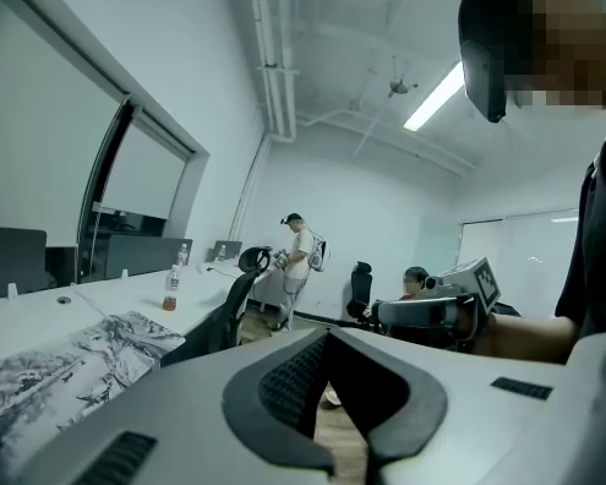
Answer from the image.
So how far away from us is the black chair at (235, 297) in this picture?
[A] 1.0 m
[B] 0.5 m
A
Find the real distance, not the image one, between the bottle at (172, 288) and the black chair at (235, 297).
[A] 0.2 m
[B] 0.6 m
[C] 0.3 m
C
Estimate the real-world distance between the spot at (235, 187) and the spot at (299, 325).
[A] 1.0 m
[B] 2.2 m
B
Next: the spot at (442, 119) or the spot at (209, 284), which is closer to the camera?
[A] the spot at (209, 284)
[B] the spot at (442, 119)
A
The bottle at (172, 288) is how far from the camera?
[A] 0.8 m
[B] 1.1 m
A
